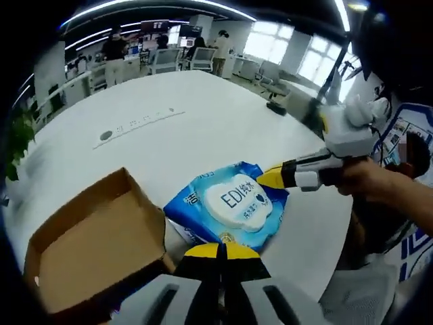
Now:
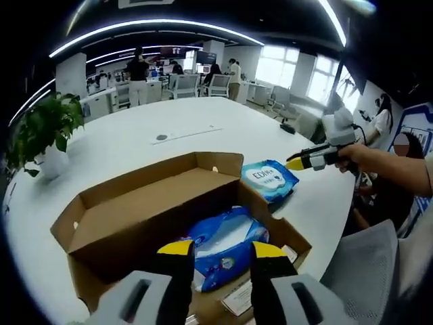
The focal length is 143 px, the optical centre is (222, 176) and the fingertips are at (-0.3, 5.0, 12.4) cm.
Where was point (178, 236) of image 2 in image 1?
[113, 308]
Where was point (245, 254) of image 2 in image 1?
out of view
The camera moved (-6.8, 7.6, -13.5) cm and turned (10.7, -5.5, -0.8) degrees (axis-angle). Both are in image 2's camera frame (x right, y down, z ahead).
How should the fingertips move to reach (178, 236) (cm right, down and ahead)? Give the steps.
Same point in image 1: (113, 308)
Lens distortion: too large to triangulate
Depth by eye ≈ 19.4 cm
Right of the camera ≈ -6.6 cm
Down from the camera ≈ 9.0 cm
From the fingertips = (right, down, depth) - fingertips = (-6.6, 9.0, 19.4) - (-0.3, 5.0, 12.4) = (-6.3, 4.0, 7.0) cm
If I closed now, would that point be between the fingertips? no
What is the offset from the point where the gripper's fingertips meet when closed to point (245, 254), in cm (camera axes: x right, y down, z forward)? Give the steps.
Same point in image 1: out of view, so can't triangulate
Depth by eye ≈ 16.9 cm
Right of the camera ≈ 3.0 cm
Down from the camera ≈ 10.4 cm
From the fingertips = (right, down, depth) - fingertips = (3.0, 10.4, 16.9) - (-0.3, 5.0, 12.4) = (3.3, 5.4, 4.5) cm
If I closed now, would that point be between the fingertips? no
